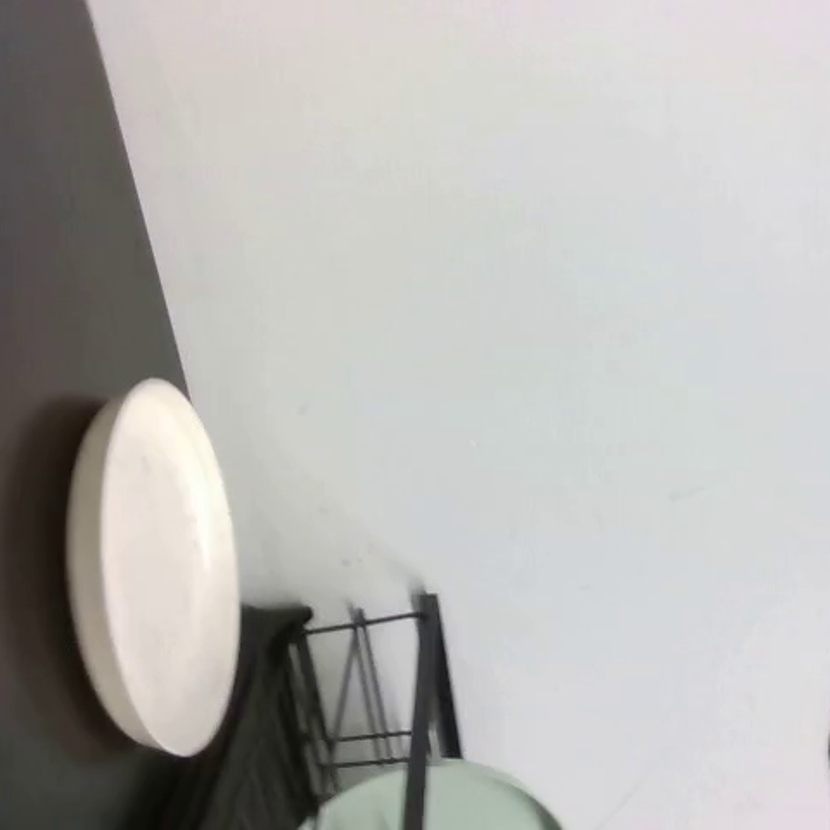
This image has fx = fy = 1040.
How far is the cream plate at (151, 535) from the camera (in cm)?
51.0
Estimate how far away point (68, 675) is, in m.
0.454
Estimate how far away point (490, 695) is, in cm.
75.8
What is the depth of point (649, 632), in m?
0.736
